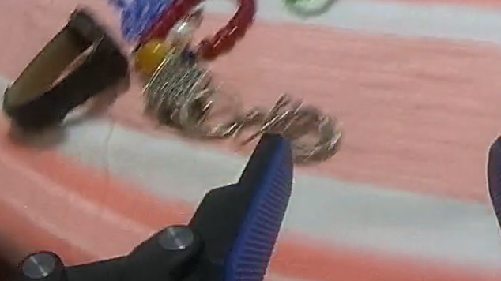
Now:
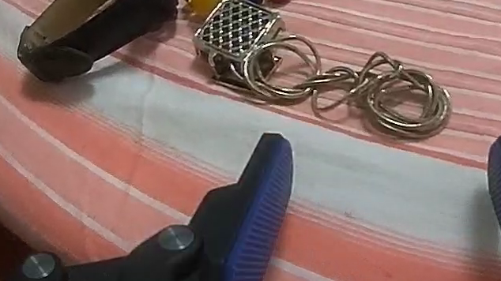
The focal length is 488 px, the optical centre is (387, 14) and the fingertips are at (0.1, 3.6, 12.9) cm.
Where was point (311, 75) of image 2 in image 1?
[235, 115]
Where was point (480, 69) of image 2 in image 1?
[368, 102]
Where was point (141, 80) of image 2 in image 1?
[104, 125]
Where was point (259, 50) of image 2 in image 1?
[194, 97]
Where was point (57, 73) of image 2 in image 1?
[37, 123]
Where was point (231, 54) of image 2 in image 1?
[173, 102]
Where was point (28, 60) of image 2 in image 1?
[13, 113]
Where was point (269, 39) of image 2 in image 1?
[202, 88]
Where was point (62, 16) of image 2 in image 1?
[37, 76]
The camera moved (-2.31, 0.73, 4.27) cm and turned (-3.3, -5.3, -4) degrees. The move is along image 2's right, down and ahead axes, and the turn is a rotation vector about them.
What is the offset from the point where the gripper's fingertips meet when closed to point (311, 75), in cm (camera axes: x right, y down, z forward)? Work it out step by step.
Match in image 1: (235, 115)
Lens distortion: too large to triangulate
Depth by eye ≈ 16.2 cm
Right of the camera = (x - centre x) × depth / focal length = (311 - 387) × 16.2 / 488 = -2.5 cm
Down from the camera = (y - centre y) × depth / focal length = (75 - 14) × 16.2 / 488 = 2.0 cm
Offset = (right, down, depth) - fingertips = (-2.5, 2.0, 16.2) - (0.1, 3.6, 12.9) = (-2.6, -1.6, 3.3) cm
Would the fingertips close on that exact spot? no
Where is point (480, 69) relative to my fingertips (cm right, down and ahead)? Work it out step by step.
Match in image 1: (368, 102)
Lens distortion: small
Without the rotation = (368, 102) rotated by (3.3, 5.3, 4) degrees = (408, 73)
Shift in x = 408 - 480 = -72 px
Pixels from centre = 408 - 387 = 21 px
Depth = (focal length × move right - pixels from centre × move ahead) / shift = (488 × (-2.31) - 21 × 4.27) / (-72) = (-1127.28 - 89.67) / (-72) = -1216.95 / (-72) = 16.9 cm
Right of the camera = (x - centre x) × depth / focal length = (480 - 387) × 16.9 / 488 = 3.2 cm
Down from the camera = (y - centre y) × depth / focal length = (69 - 14) × 16.9 / 488 = 1.9 cm
Offset = (right, down, depth) - fingertips = (3.2, 1.9, 16.9) - (0.1, 3.6, 12.9) = (3.1, -1.7, 4.0) cm
Would the fingertips close on that exact spot? no
